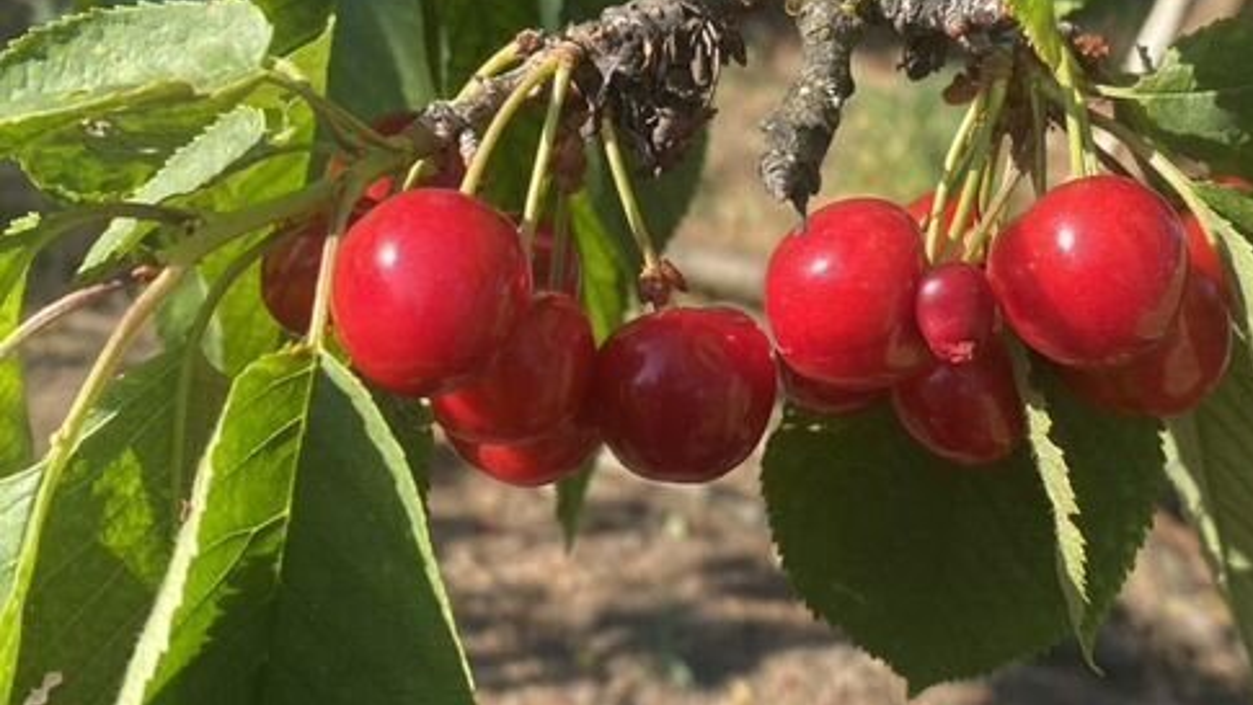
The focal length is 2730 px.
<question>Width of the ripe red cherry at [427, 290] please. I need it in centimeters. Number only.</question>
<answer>2.1</answer>
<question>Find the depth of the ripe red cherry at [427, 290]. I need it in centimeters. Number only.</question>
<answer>27.5</answer>
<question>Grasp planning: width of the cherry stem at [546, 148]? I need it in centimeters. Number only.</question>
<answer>0.2</answer>
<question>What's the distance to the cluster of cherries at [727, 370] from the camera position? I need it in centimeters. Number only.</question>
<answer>30.2</answer>
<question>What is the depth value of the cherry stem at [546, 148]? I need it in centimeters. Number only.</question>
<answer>30.2</answer>
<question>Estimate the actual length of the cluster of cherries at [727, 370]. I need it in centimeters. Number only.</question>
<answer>10.2</answer>
